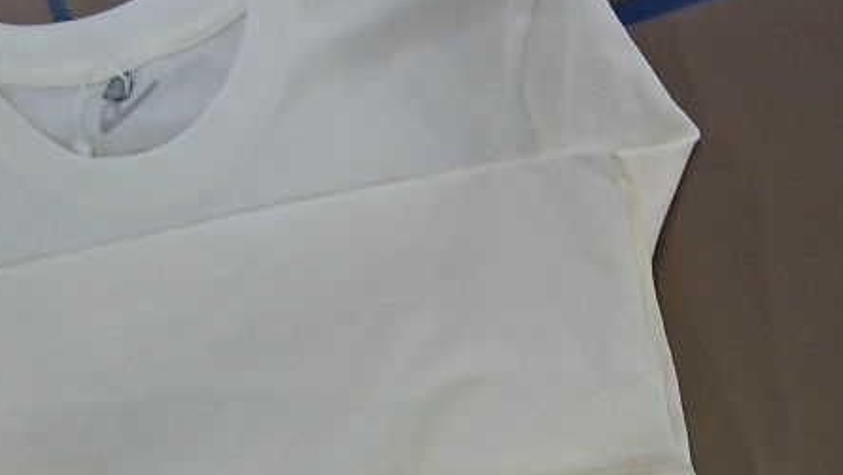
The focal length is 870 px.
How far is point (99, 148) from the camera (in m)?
0.398
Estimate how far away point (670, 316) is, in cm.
32.9
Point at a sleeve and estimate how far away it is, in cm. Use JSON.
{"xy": [596, 97], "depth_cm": 31.6}
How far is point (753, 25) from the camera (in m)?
0.302
